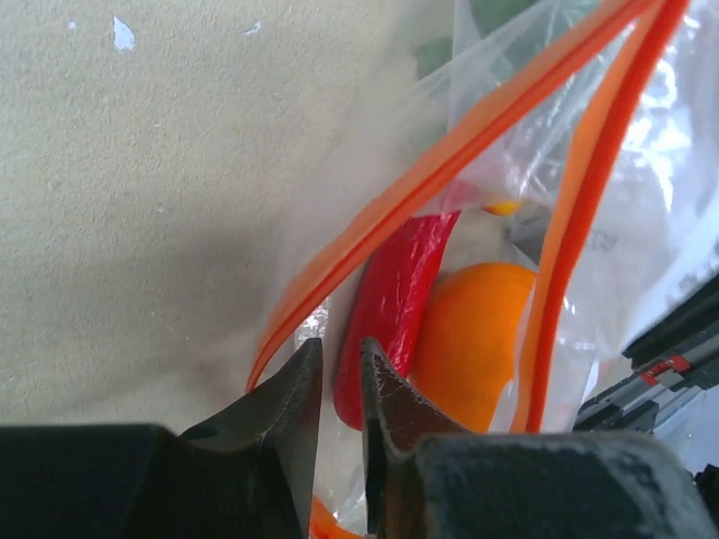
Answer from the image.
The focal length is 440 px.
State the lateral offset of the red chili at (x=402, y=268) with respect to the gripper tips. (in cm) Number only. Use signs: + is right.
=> 2.4
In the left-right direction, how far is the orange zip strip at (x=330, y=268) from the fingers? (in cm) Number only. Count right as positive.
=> -0.5
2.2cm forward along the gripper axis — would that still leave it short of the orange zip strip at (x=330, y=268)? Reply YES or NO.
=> YES
